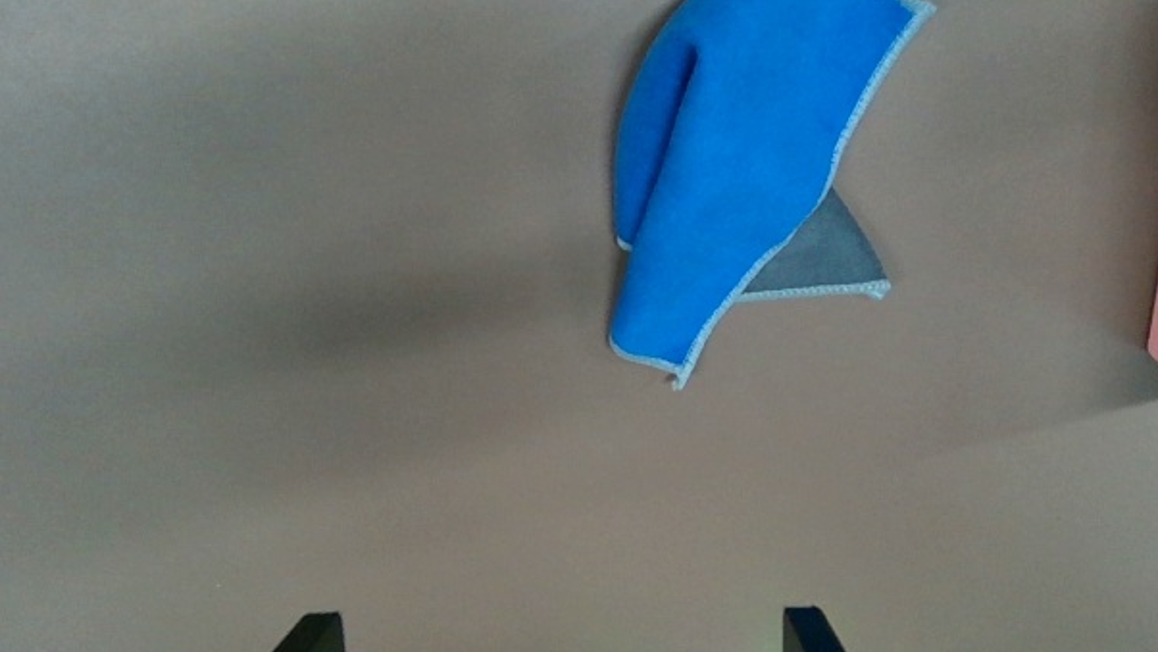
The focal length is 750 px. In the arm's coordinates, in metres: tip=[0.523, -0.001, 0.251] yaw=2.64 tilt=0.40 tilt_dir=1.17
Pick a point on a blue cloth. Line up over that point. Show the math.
Blue cloth: at (758, 77)
Going straight down, the gripper lands at: (567, 222)
Gap right in the picture ≈ 0.087 m
Gap up in the picture ≈ 0.075 m
Picture right, in the arm's axes = (cos(yaw), sin(yaw)) = (cos(2.64), sin(2.64)) = (-0.877, 0.481)
Picture up, in the arm's axes = (-sin(yaw), cos(yaw)) = (-0.481, -0.877)
Move = gap right × picture right + gap up × picture up = 0.087 × (-0.877, 0.481) + 0.075 × (-0.481, -0.877) = (-0.112, -0.024) m
New position = tip + move = (0.523, -0.001) + (-0.112, -0.024) = (0.411, -0.025) m
Distance to move = √((-0.112)² + (-0.024)²) = 0.115 m
Lined up to begin with (within 0.02 m)? 0.115 ≥ 0.02, so no
